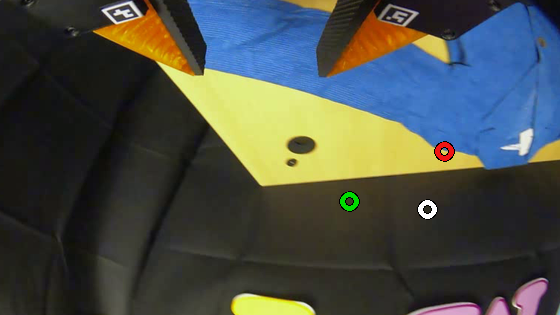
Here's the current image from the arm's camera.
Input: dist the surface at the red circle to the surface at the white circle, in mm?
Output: approx 115 mm
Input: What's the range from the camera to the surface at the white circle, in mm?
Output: Estimated at 348 mm.
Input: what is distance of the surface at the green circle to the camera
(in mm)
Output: 408 mm.
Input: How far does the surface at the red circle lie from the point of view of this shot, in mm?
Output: 326 mm, roughly.
